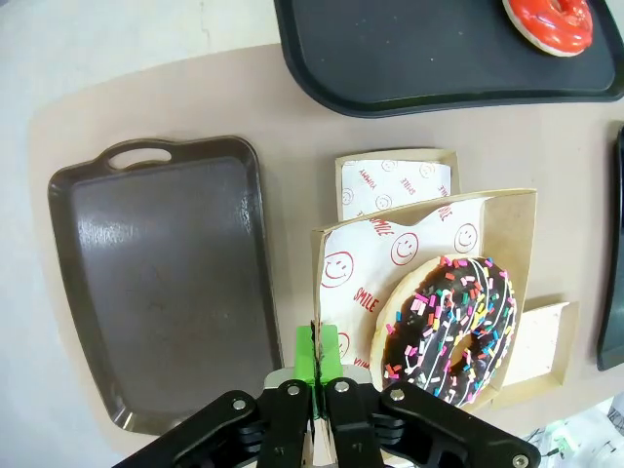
**Answer this for the image: the spot at <526, 18> closer to the camera than the spot at <30, 183>?**
yes

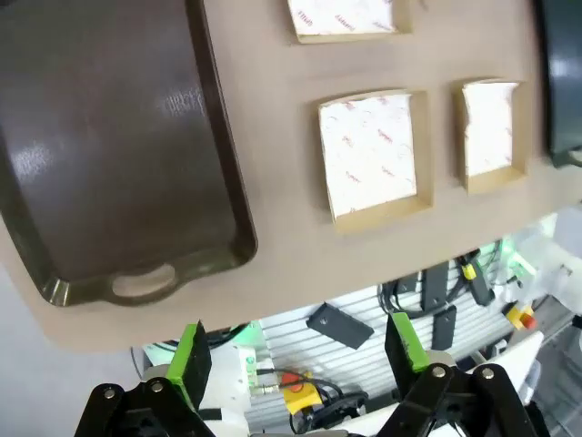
**Answer this for the image: the spot at <551, 327> closer to the camera than the spot at <46, 62>?**
no

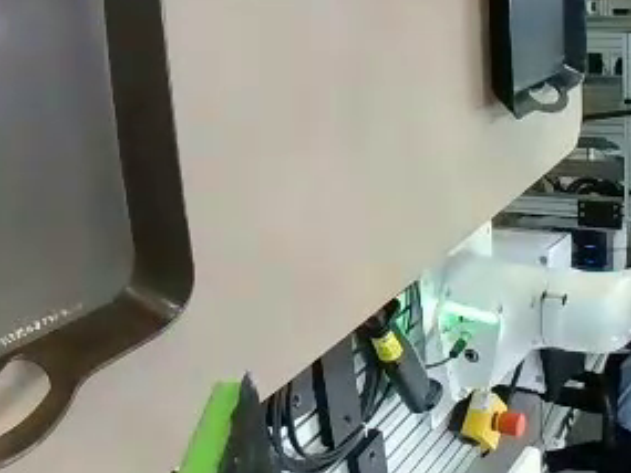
**Answer this for the image: the spot at <14, 421> closer to the camera than the spot at <454, 275>?**
yes

